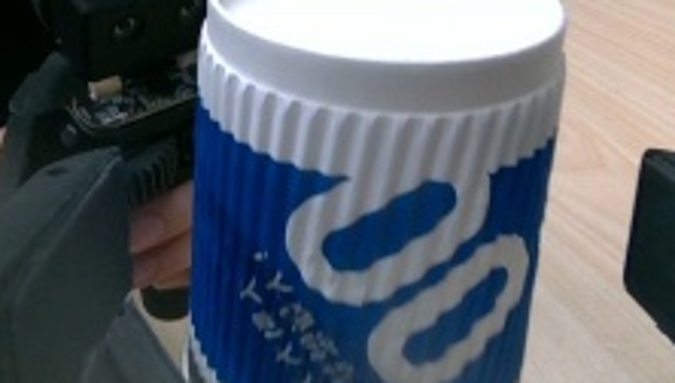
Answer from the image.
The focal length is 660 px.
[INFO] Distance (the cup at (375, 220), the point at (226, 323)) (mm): 36
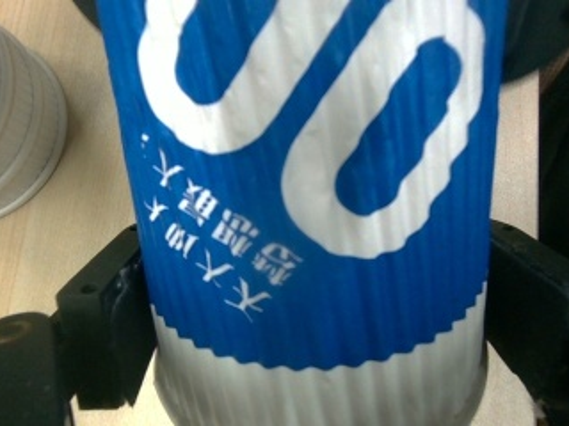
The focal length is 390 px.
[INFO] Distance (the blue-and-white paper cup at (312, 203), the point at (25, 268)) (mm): 144
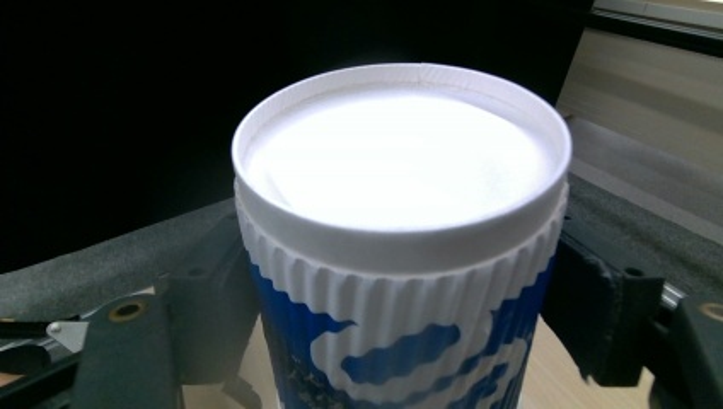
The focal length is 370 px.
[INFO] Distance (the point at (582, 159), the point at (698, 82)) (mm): 591
